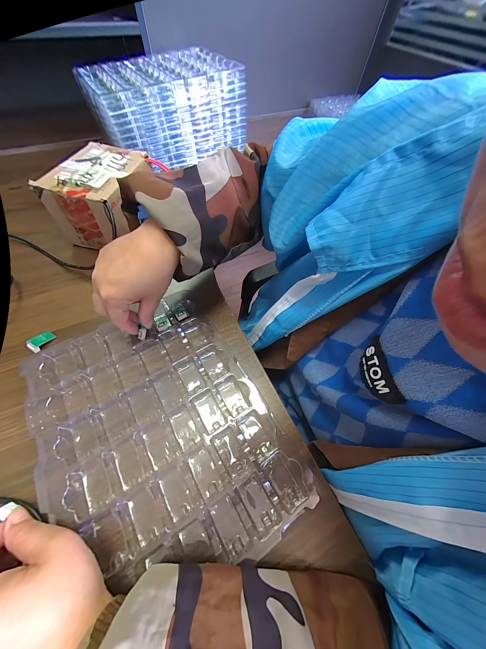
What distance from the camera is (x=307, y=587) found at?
6.27 inches

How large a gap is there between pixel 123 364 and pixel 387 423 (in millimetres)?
276

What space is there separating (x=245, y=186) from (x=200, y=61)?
41.2 centimetres

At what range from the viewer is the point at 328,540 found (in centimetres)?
19.4

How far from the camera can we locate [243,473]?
216mm

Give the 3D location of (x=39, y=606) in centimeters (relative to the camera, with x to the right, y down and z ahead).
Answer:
(-11.5, 15.9, 12.5)

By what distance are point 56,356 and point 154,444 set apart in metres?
0.163

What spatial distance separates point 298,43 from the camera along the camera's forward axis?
52.4cm

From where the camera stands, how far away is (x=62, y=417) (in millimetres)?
234

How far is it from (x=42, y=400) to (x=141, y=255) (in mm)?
198

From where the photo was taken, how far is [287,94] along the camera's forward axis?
29.08 inches

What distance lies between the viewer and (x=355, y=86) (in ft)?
3.080

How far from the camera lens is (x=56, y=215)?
31.8 centimetres

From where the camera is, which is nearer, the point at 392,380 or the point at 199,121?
the point at 392,380

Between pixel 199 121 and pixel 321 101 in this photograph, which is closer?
pixel 199 121

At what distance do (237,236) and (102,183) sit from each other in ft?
0.679

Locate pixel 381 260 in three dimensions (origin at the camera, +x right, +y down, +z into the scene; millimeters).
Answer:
(99, -46, 158)

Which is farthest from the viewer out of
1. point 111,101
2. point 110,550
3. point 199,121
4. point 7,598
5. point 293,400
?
point 199,121

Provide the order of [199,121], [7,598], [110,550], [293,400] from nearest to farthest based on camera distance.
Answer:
[7,598]
[110,550]
[293,400]
[199,121]

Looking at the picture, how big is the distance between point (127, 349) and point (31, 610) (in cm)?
20.3

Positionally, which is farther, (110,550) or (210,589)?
(110,550)

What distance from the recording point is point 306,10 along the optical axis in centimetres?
42.9

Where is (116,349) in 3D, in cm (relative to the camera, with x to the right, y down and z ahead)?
(-16.0, 3.1, 27.9)
